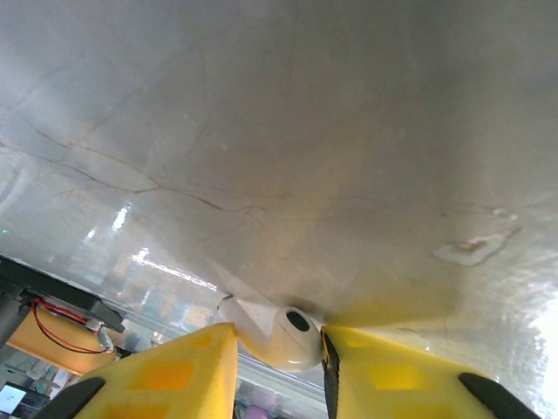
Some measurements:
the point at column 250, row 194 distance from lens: 5.1 cm
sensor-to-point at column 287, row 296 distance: 8.1 cm
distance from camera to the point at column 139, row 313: 21.5 cm
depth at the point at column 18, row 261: 22.2 cm
